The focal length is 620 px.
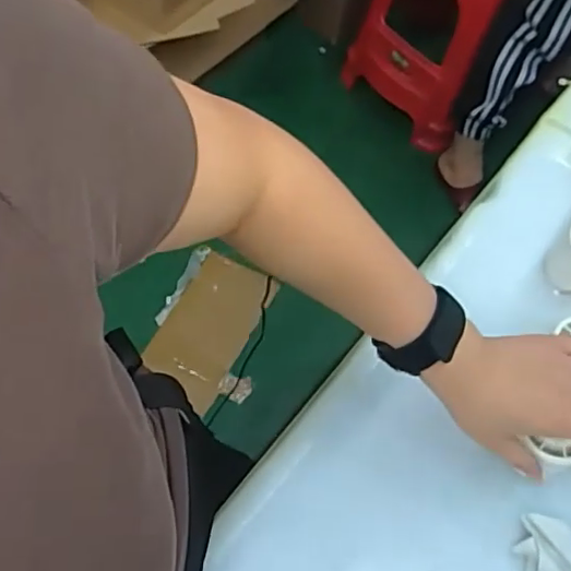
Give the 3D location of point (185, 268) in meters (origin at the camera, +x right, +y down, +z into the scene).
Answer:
(-0.220, -0.032, 1.363)

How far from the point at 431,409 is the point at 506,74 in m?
1.035

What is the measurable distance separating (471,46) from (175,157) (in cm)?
136.1

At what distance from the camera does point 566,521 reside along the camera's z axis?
1.507 ft

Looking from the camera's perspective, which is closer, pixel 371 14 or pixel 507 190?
pixel 507 190

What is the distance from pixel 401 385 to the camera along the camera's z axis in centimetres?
50.0

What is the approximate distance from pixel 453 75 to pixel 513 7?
0.597ft

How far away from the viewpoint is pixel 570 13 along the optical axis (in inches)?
47.32

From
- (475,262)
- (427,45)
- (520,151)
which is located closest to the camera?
(475,262)

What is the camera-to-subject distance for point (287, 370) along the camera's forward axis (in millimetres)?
1409

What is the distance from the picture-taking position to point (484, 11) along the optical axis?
1.366m

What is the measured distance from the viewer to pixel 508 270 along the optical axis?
57.8 cm

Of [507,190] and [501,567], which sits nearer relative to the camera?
[501,567]

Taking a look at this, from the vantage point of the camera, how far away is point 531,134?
66.1 centimetres

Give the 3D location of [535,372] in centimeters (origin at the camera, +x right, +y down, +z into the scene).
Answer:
(16.4, 5.9, 40.4)

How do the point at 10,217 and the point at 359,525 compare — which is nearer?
the point at 10,217

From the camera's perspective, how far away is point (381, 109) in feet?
5.594

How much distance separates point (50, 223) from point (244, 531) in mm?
367

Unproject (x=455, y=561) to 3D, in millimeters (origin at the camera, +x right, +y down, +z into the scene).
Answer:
(129, 211, 448)

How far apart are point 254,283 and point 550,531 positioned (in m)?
0.984

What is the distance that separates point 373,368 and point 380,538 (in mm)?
135

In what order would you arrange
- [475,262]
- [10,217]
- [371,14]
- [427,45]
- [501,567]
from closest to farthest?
1. [10,217]
2. [501,567]
3. [475,262]
4. [371,14]
5. [427,45]

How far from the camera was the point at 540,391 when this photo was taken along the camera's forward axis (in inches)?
15.78
